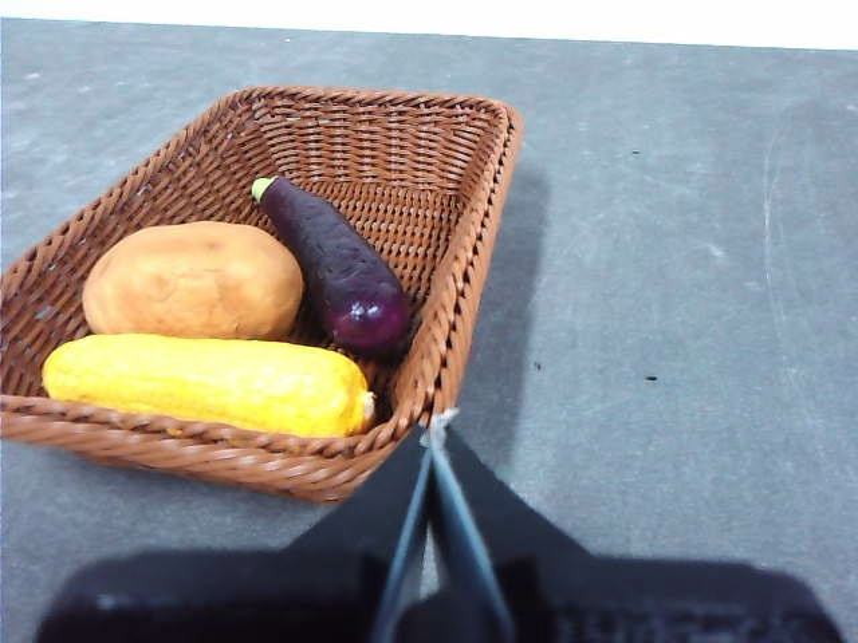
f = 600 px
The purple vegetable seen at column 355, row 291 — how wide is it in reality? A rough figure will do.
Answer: 0.03 m
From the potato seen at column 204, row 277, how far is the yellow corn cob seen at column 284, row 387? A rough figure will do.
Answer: 0.06 m
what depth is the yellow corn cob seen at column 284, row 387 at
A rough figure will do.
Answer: 0.21 m
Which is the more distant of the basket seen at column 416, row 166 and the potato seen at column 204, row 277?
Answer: the basket
